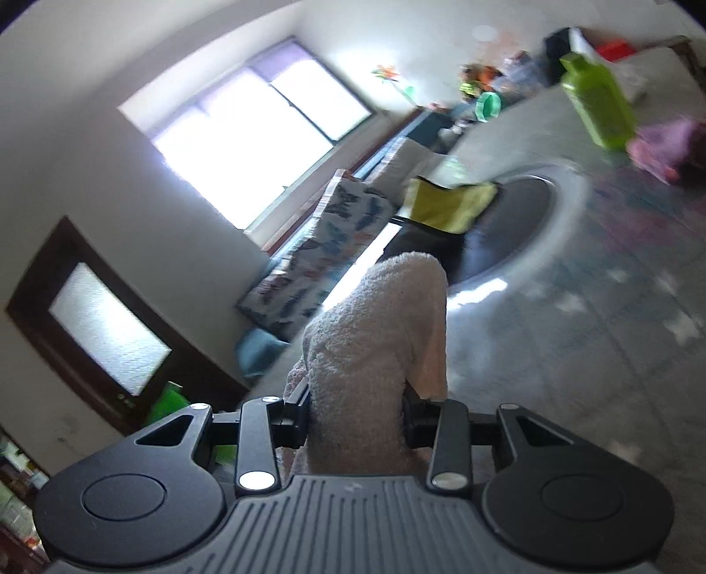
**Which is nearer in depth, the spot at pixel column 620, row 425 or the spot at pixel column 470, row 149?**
The spot at pixel column 620, row 425, I think.

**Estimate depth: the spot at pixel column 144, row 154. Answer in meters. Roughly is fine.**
About 1.7 m.

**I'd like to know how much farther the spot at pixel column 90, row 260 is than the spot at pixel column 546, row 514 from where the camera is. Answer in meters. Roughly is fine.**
The gap is 1.7 m.

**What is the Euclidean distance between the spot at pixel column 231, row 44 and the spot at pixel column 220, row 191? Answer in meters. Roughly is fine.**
roughly 1.5 m

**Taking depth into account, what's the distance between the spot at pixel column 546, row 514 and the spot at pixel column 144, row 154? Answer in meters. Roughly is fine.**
Approximately 2.5 m.

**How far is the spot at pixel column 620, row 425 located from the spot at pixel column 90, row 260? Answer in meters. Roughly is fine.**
I'd say 2.6 m.

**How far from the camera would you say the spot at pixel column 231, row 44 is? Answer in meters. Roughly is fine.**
2.1 m, roughly.

